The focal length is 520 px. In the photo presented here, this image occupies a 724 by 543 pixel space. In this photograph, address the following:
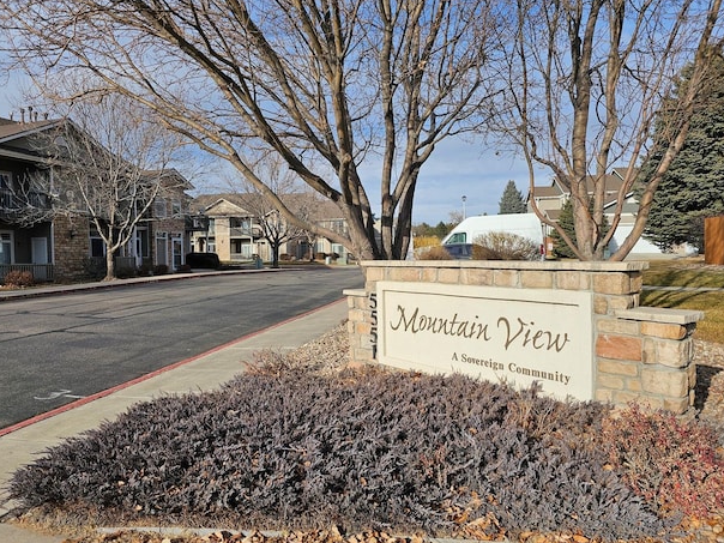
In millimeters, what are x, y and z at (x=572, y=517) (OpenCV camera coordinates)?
(1126, 1316, 2776)

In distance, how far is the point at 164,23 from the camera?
17.5 feet

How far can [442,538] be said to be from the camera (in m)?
2.75

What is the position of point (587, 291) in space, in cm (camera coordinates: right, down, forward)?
(186, 17, 429)

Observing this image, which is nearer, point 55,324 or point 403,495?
point 403,495

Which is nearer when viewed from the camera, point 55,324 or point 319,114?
point 319,114

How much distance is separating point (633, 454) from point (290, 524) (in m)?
2.15

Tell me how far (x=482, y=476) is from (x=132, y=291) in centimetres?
2007

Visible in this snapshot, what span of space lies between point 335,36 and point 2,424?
17.8ft

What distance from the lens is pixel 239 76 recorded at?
577 centimetres

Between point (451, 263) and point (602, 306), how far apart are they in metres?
1.50

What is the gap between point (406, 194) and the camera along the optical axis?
28.5ft

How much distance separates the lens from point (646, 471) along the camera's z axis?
3.11 metres

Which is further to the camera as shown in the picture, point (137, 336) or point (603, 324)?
point (137, 336)

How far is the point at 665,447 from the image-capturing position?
3301 mm

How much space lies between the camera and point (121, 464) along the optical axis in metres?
3.22

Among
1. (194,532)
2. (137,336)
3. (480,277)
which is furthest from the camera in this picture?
(137,336)

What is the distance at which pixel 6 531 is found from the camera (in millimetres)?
3056

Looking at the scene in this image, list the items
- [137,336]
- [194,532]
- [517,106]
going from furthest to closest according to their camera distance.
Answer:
[137,336]
[517,106]
[194,532]

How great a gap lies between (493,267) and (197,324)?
348 inches

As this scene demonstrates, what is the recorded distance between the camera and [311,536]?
2764 mm

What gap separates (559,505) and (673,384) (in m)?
1.76

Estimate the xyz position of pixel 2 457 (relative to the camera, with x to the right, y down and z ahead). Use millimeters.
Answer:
(-3070, 1589, 4355)
